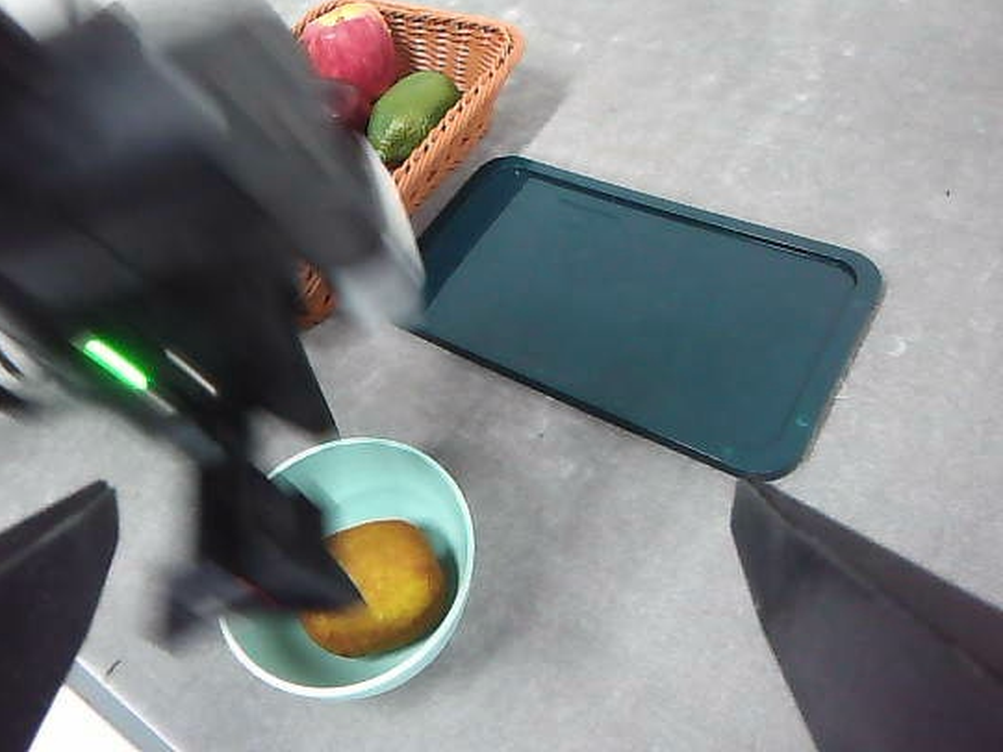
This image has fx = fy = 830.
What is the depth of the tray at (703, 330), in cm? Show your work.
Actual size ≈ 26.5 cm
Opposite edges: (442, 213), (836, 381)
Apparent size = sqrt((836 - 442)^2 + (381 - 213)^2) = 428 px
Distance from the camera = focal length * actual size / apparent size = 830 * 26.5 / 428 = 51.4 cm
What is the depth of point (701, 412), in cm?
44.2
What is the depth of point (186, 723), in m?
0.398
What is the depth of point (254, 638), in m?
0.365
